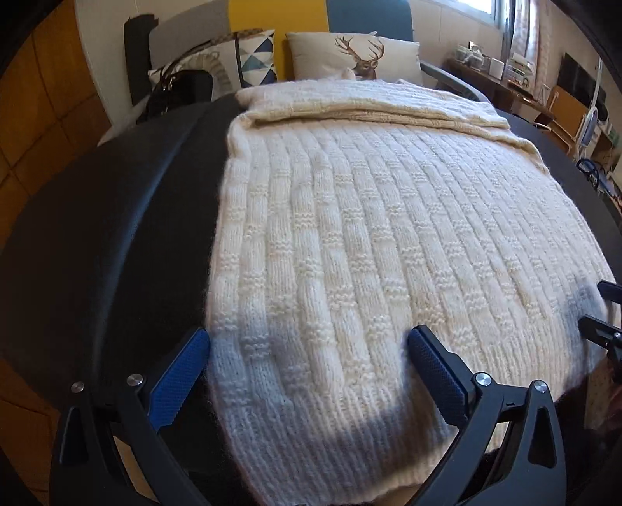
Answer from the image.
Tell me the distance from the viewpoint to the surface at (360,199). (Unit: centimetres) ~16.0 centimetres.
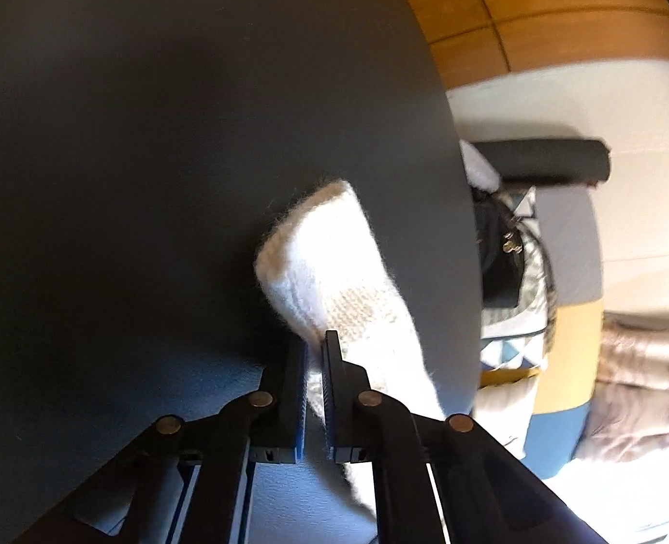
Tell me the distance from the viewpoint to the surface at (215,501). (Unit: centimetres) ~4.2 centimetres.
